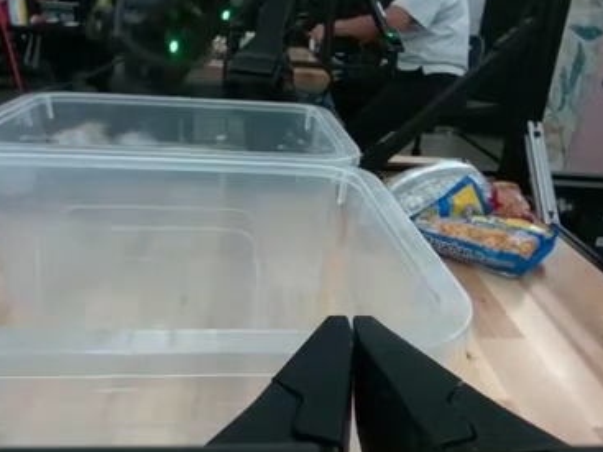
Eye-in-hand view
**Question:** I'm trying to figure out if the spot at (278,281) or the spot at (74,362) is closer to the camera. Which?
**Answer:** The spot at (74,362).

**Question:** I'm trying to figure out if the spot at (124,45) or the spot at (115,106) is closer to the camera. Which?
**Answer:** The spot at (115,106).

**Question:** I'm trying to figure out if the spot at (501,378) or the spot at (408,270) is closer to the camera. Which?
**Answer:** The spot at (408,270).

